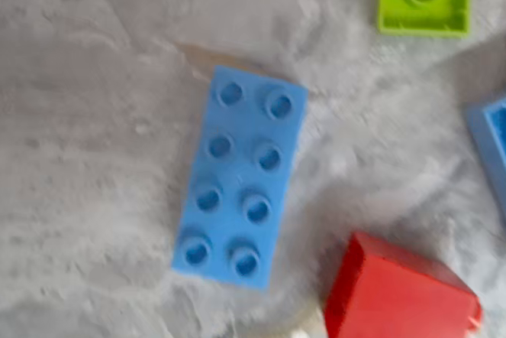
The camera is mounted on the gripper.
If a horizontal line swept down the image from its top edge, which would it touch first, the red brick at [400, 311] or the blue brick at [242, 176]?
The blue brick

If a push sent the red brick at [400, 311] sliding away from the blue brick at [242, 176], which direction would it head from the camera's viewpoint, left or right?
Right

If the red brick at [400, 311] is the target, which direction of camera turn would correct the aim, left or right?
Right

